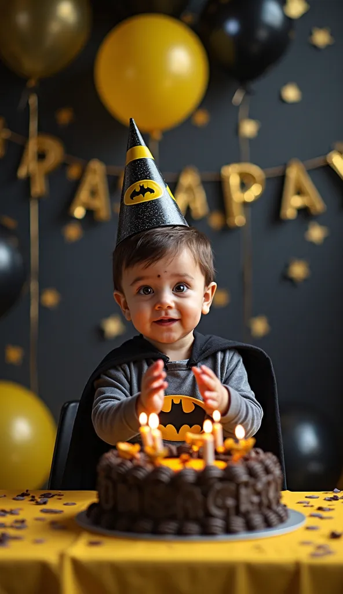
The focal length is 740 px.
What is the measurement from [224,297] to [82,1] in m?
1.45

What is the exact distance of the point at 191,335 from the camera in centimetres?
172

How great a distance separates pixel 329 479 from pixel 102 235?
1.51 m

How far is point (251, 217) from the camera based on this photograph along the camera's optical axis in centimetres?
349

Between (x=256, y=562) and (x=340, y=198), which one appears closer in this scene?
(x=256, y=562)

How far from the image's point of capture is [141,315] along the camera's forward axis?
1.57m

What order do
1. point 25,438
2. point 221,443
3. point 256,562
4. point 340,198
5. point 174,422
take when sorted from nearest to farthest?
point 256,562, point 221,443, point 174,422, point 25,438, point 340,198

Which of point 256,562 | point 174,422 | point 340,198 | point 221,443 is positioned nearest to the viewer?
point 256,562

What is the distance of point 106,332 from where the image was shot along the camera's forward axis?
3.47 m

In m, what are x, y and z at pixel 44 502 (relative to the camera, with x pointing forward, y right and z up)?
(1.28, -0.22, -0.35)

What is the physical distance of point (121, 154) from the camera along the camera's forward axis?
3508 millimetres

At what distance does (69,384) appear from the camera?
3.49m

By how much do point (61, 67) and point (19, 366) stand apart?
1378 mm

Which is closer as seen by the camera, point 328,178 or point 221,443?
point 221,443

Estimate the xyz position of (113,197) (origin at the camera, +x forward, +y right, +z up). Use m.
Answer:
(3.51, -0.27, 0.47)

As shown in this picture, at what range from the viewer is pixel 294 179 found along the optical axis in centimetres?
343

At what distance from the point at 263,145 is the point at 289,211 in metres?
0.35

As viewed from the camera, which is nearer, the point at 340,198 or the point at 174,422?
the point at 174,422

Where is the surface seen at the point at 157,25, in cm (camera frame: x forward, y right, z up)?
(299, -6, 110)

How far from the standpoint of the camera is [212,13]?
3.16m

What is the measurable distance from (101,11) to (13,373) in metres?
1.78

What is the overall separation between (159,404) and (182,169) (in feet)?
7.79

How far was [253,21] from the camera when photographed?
9.79 feet
